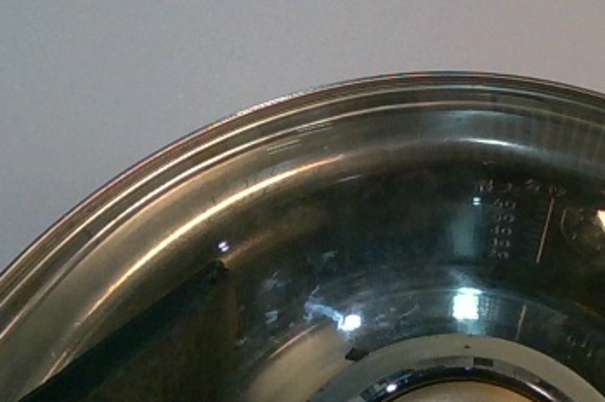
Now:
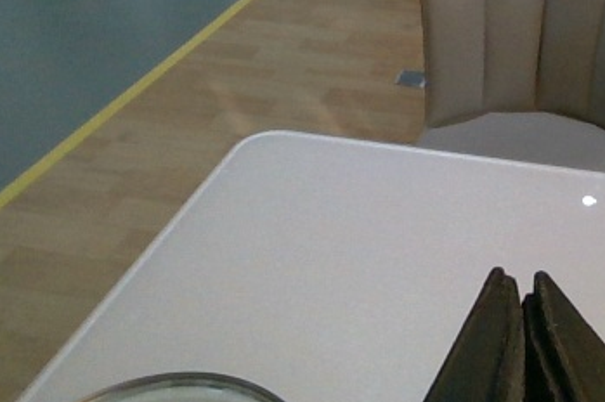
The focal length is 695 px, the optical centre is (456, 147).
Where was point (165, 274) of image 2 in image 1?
out of view
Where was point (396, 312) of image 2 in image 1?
[54, 46]
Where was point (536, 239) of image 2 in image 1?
out of view
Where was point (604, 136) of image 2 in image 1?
out of view
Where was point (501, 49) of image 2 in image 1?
out of view
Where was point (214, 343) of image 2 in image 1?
out of view
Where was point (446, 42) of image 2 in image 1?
out of view
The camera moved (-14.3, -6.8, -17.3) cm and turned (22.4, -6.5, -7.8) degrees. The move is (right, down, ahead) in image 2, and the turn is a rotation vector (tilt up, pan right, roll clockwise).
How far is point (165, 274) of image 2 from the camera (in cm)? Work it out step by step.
In image 1: out of view, so can't triangulate
Depth by eye ~ 64.1 cm
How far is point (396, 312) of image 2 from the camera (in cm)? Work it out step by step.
In image 1: (54, 46)
Lens distortion: small
With the camera's turn undone = (54, 46) rotated by (-22.4, 6.5, 7.8) degrees = (150, 273)
Shift in x = 150 - 396 = -246 px
Pixels from centre = 150 - 456 = -306 px
Depth = (focal length * move right - pixels from centre * move ahead) / shift = (695 * (-14.3) - (-306) * (-17.3)) / (-246) = (-9938.5 - 5293.8) / (-246) = -15232.3 / (-246) = 61.9 cm
